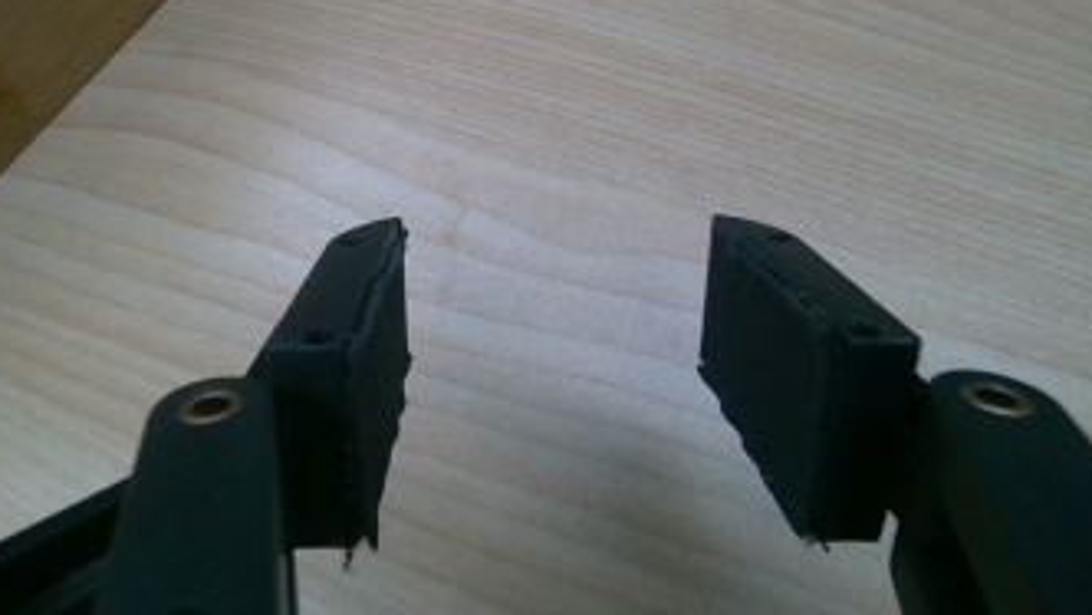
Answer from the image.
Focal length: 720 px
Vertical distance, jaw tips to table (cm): 3.0
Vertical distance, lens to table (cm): 12.8
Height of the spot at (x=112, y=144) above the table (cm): 0.0
